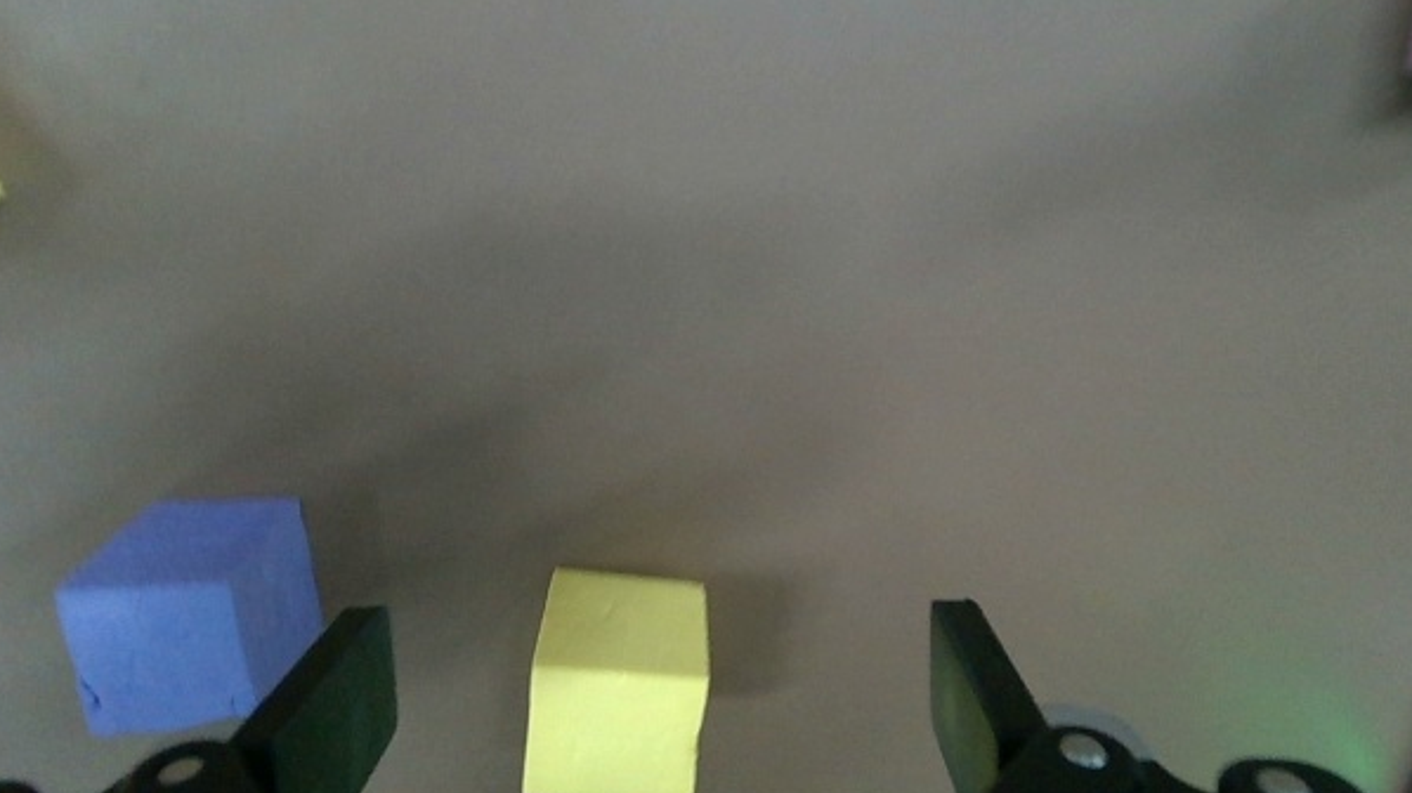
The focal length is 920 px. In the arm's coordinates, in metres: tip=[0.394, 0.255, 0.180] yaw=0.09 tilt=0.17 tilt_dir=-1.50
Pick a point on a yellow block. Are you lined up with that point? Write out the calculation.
Yellow block: at (619, 654)
Spot straight below the gripper: (690, 304)
Gap right in the image ~ -0.025 m
Gap up in the image ~ -0.114 m
Image right, in the arm's axes = (cos(yaw), sin(yaw)) = (cos(0.09), sin(0.09)) = (0.996, 0.090)
Image up, in the arm's axes = (-sin(yaw), cos(yaw)) = (-0.090, 0.996)
Move = gap right * image right + gap up * image up = -0.025 * (0.996, 0.090) + (-0.114) * (-0.090, 0.996) = (-0.015, -0.116) m
Goal = tip + move = (0.394, 0.255) + (-0.015, -0.116) = (0.379, 0.139) m
Distance to move = sqrt((-0.015)**2 + (-0.116)**2) = 0.117 m
Lined up (within 0.02 m)? 0.117 >= 0.02, so no
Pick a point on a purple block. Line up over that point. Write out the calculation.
Purple block: at (190, 610)
Spot straight below the gripper: (690, 304)
Gap right in the image ~ -0.173 m
Gap up in the image ~ -0.091 m
Image right, in the arm's axes = (cos(yaw), sin(yaw)) = (cos(0.09), sin(0.09)) = (0.996, 0.090)
Image up, in the arm's axes = (-sin(yaw), cos(yaw)) = (-0.090, 0.996)
Move = gap right * image right + gap up * image up = -0.173 * (0.996, 0.090) + (-0.091) * (-0.090, 0.996) = (-0.164, -0.106) m
Goal = tip + move = (0.394, 0.255) + (-0.164, -0.106) = (0.230, 0.149) m
Distance to move = sqrt((-0.164)**2 + (-0.106)**2) = 0.195 m
Lined up to begin with (within 0.02 m)? 0.195 >= 0.02, so no
